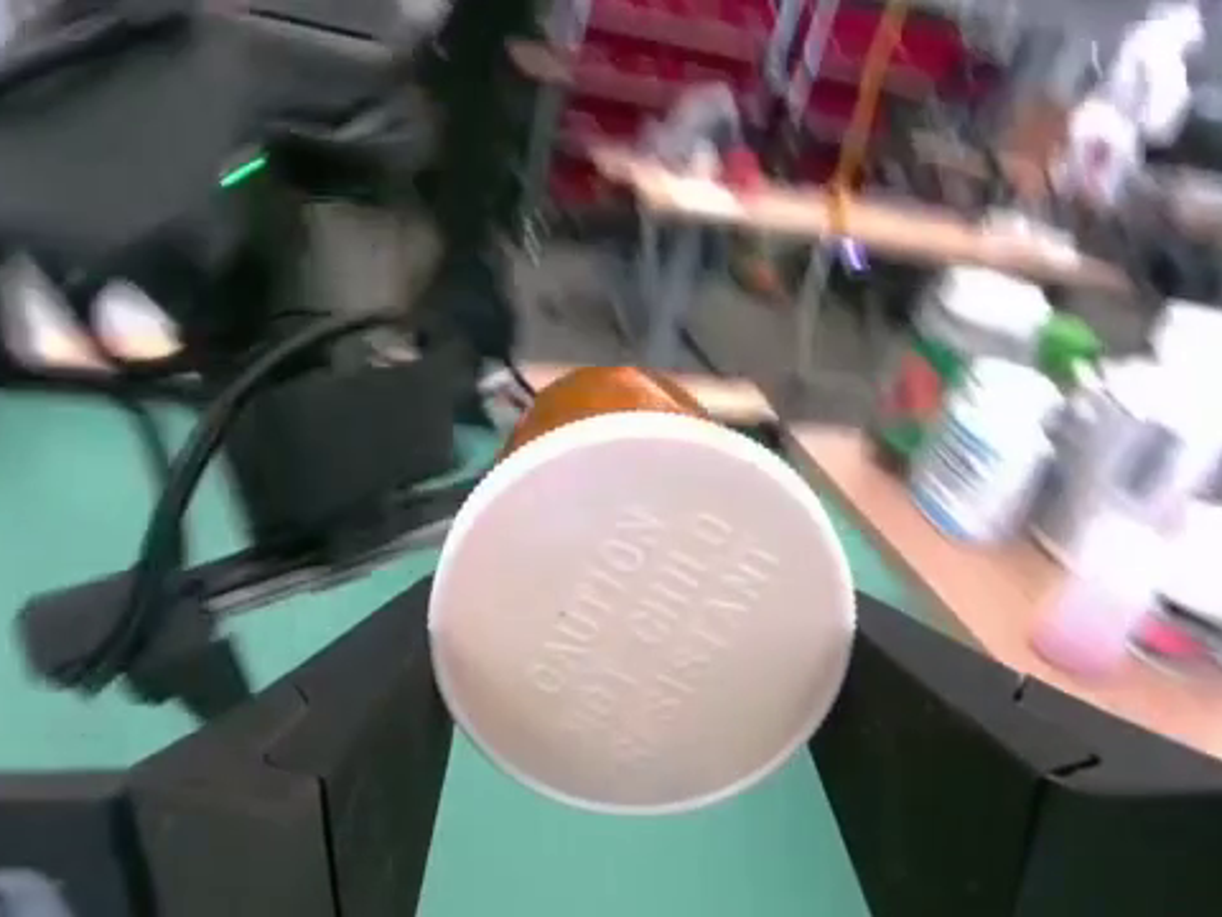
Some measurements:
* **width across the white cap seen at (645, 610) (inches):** 1.8
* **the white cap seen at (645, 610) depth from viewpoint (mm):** 86
